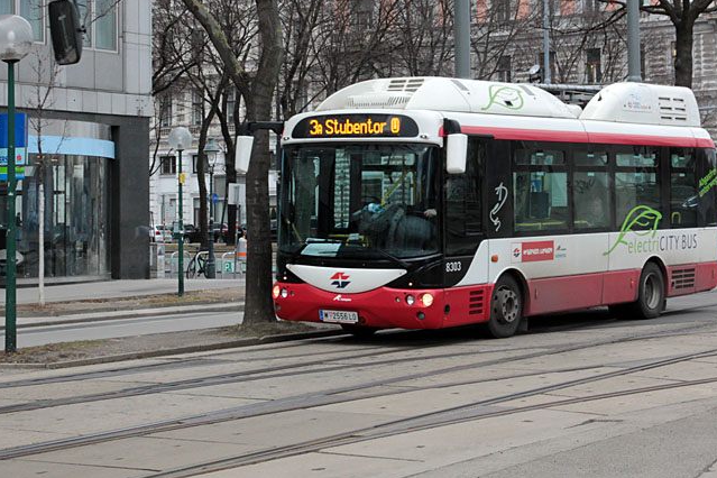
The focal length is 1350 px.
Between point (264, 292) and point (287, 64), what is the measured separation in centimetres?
2525

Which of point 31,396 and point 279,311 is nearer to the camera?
point 31,396

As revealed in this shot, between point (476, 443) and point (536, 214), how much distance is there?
905 centimetres

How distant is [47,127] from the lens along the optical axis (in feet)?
102

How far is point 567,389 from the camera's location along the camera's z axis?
12234 mm

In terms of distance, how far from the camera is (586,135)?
62.8 feet

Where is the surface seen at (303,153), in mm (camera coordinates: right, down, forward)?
(-689, -1075, 16916)

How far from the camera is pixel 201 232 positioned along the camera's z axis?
5387cm

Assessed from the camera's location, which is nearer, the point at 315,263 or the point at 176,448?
the point at 176,448

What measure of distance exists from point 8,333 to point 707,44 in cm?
6405

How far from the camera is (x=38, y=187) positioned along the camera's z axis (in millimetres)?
31169

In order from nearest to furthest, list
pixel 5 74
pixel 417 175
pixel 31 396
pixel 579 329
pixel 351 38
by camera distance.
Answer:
1. pixel 31 396
2. pixel 417 175
3. pixel 579 329
4. pixel 5 74
5. pixel 351 38

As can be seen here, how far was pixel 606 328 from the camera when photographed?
19.3 metres

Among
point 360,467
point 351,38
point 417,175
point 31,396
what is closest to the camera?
point 360,467

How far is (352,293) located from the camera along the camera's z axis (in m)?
16.4

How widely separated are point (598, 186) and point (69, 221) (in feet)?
53.6

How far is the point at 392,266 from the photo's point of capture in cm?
1626

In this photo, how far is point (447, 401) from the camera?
11513 millimetres

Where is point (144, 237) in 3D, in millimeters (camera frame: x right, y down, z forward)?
(-5380, -43, 33935)

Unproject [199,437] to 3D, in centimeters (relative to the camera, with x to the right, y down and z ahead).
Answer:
(-115, 143, 979)

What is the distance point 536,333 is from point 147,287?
14313 mm

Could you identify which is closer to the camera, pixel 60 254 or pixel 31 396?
pixel 31 396

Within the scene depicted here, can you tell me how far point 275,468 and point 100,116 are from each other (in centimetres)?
2571
